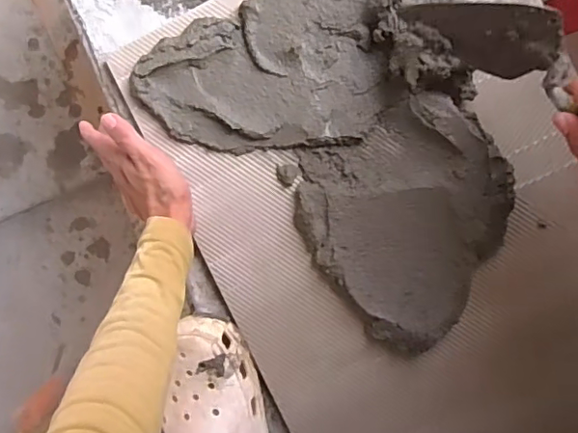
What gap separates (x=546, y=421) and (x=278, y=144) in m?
0.375

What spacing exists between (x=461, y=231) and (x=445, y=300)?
0.065 metres

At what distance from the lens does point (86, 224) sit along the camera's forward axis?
53.59 inches

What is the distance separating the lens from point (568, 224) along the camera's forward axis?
0.560 metres

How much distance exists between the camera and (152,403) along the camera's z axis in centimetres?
44.6

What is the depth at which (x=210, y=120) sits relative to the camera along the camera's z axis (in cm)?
53.1

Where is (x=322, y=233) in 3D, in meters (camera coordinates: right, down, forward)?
(0.030, 0.014, 0.547)

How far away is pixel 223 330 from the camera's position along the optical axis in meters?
0.560

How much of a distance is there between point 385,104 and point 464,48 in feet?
0.284

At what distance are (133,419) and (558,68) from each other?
0.412m

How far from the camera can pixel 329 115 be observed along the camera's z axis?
0.532m

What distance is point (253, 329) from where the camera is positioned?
1.905 feet

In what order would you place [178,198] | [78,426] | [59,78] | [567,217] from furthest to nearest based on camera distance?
[59,78] → [567,217] → [178,198] → [78,426]

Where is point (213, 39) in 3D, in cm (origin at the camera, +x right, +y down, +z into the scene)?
(-7.3, -17.2, 51.8)

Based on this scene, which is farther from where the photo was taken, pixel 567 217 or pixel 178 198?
pixel 567 217

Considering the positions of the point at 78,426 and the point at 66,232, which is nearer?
the point at 78,426

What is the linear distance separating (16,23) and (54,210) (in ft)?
1.605

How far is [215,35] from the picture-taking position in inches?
20.36

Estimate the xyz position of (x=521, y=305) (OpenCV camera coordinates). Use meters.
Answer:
(0.218, 0.080, 0.577)

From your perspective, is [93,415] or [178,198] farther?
[178,198]

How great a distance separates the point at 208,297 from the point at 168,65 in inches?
9.41

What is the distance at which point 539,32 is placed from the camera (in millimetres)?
436

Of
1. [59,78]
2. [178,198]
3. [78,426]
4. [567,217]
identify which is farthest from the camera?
[59,78]
